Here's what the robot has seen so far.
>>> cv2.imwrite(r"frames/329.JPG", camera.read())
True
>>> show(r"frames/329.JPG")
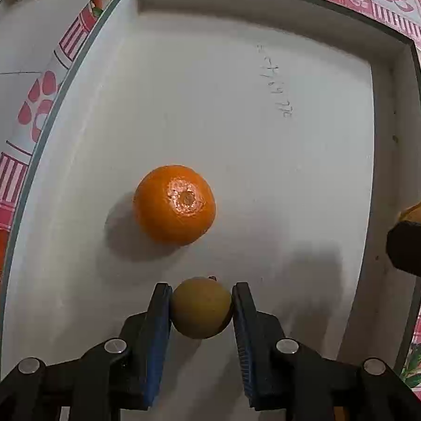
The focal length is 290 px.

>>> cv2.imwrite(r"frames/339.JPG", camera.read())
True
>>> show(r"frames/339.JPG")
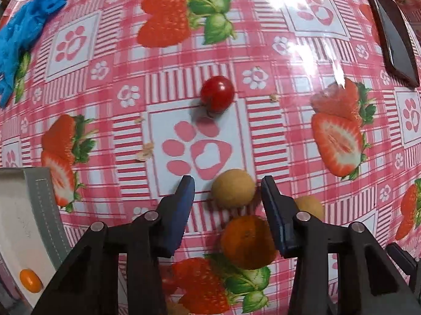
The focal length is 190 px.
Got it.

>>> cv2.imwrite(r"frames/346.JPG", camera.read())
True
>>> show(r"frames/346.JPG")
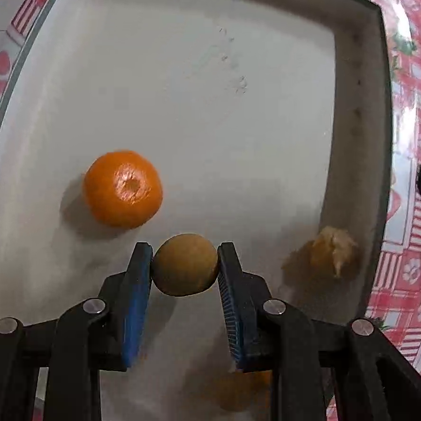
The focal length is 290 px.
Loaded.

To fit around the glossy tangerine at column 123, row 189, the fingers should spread 3.6 cm.
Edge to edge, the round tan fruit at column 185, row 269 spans 2.5 cm.
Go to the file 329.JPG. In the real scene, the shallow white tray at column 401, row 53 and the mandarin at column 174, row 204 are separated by 20.1 cm, point to point.
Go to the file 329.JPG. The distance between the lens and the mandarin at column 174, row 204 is 12.3 cm.
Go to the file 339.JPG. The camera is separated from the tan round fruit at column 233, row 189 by 10.7 cm.
